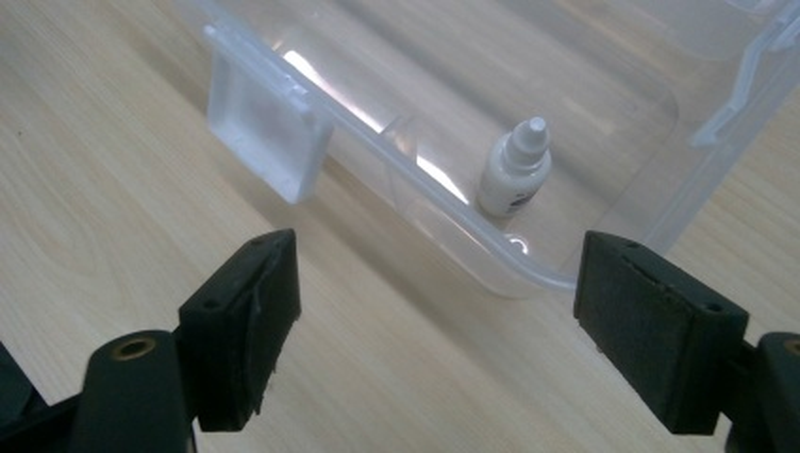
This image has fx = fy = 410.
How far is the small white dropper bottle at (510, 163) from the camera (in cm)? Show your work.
Actual size ≈ 2.8 cm
Endpoints: (491, 154), (543, 180)
Size in pixels = √((543 - 491)² + (180 - 154)²) = 58 px
Depth = focal length · actual size / size in pixels = 410 · 2.8 / 58 = 19.8 cm
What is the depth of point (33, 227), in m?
0.260
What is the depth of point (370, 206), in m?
0.252
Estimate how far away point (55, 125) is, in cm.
27.7
